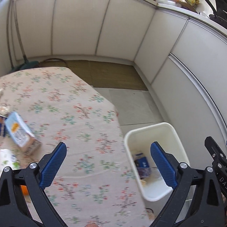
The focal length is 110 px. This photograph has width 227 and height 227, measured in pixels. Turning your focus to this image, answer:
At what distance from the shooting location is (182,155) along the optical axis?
0.315 meters

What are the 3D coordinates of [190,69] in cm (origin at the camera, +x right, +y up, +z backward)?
(43.6, 24.6, -45.6)

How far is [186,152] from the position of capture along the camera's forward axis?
0.500 meters

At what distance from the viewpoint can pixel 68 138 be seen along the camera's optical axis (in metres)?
0.247

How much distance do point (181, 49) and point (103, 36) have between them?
2.027 feet

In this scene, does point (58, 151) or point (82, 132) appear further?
point (82, 132)

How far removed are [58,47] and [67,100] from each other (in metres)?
0.727

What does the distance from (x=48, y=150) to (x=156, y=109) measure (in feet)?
2.598

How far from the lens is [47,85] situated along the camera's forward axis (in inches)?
12.31

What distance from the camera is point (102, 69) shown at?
912mm

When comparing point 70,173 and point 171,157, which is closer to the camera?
point 171,157

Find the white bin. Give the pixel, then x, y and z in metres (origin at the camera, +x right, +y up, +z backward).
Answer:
(167, 132), at (0.211, -0.076, -0.382)

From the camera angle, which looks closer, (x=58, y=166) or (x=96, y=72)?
(x=58, y=166)

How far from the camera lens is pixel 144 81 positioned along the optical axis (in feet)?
3.129

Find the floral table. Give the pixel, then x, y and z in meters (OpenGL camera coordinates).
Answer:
[74,108], at (-0.114, 0.015, -0.300)

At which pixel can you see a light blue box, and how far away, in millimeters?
[22,134], 178 millimeters

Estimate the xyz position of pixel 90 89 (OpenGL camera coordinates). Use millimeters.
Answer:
(-82, 87, -376)

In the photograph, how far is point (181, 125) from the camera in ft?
1.813

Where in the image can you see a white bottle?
(7, 159)

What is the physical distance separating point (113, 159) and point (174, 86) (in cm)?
58.9

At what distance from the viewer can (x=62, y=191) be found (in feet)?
0.557
